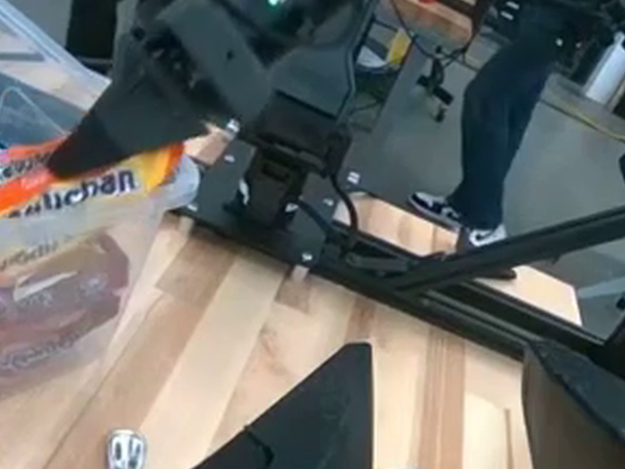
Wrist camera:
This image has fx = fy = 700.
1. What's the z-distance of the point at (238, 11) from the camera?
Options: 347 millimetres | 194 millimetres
347 millimetres
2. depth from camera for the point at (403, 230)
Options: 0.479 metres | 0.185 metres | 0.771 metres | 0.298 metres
0.771 metres
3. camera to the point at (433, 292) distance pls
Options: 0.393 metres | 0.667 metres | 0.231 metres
0.667 metres
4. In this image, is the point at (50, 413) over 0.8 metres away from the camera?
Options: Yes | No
No
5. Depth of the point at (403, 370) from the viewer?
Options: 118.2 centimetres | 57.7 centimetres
57.7 centimetres
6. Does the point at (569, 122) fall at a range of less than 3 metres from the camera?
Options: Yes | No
No
